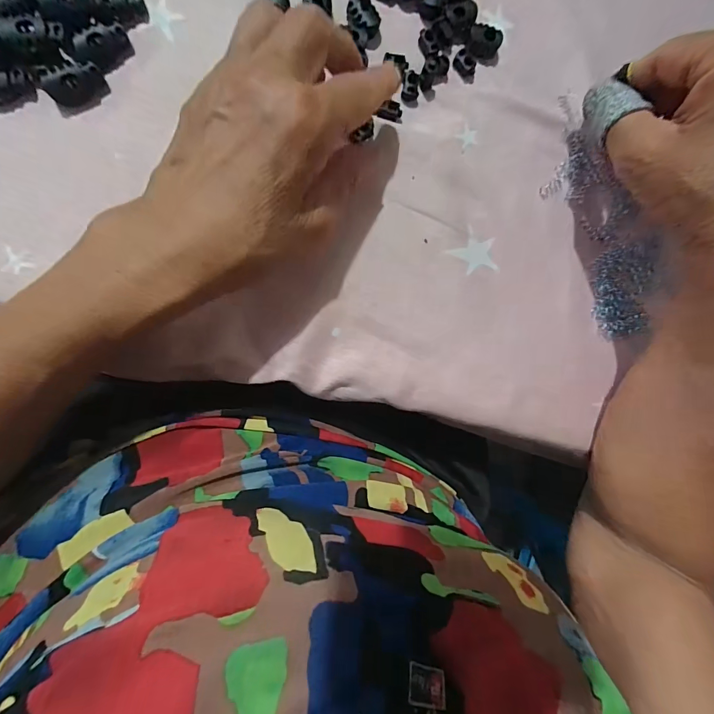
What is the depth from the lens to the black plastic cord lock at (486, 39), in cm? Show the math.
Edges: (492, 25), (476, 58)
Real size parallel to the image plane ~ 2.3 cm
Apparent size = sqrt((492 - 476)**2 + (58 - 25)**2) = 37 px
Focal length ~ 370 px
Depth = focal length * real size / apparent size = 370 * 2.3 / 37 = 23.0 cm
